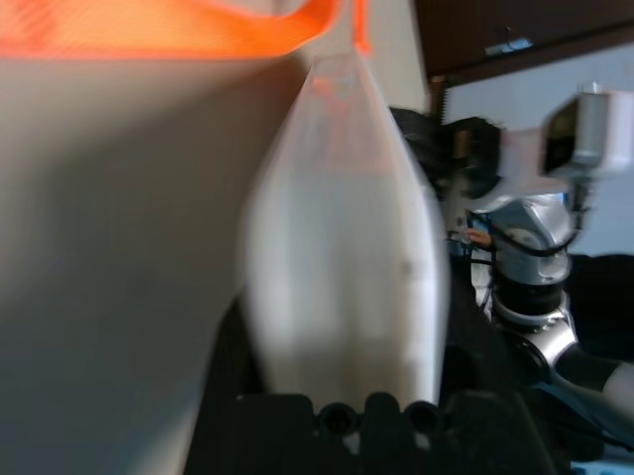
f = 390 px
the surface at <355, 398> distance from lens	0.073 m
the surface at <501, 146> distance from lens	0.291 m
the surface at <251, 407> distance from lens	0.065 m
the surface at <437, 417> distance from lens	0.063 m
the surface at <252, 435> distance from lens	0.061 m
